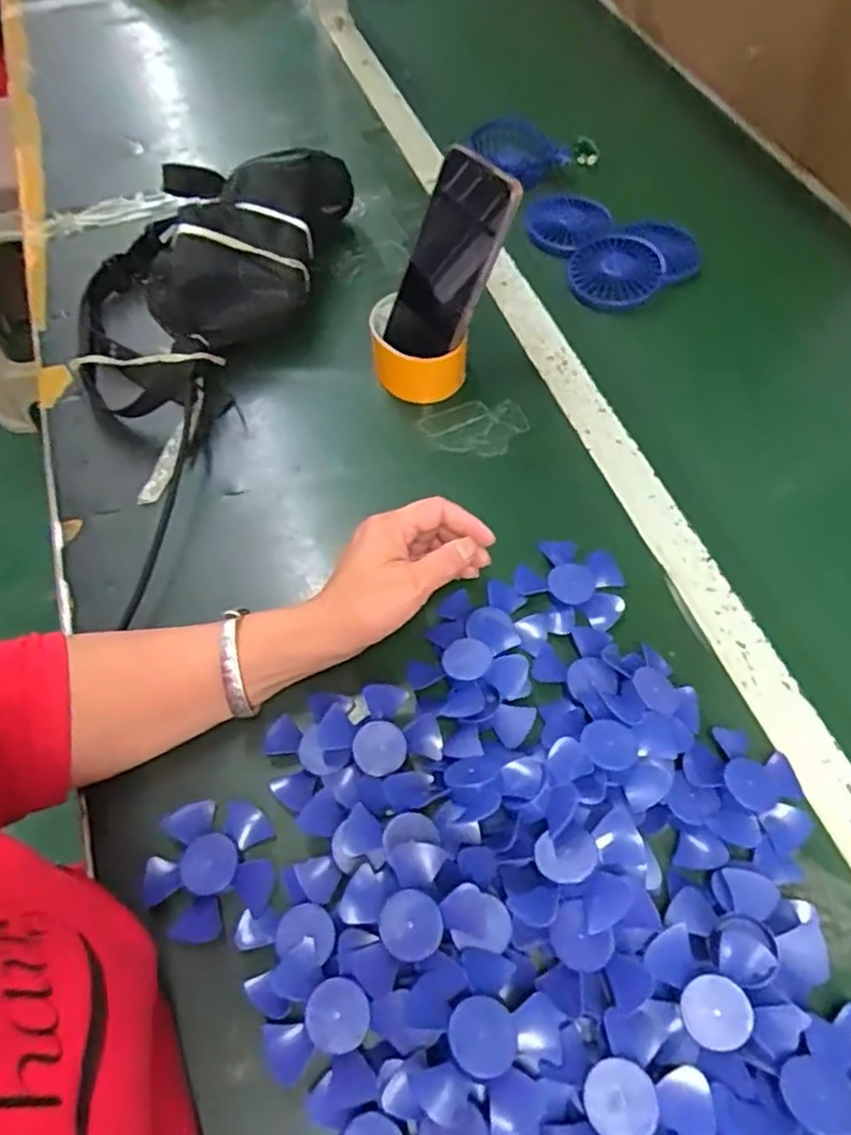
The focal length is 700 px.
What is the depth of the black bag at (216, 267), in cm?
63.4
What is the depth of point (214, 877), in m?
0.384
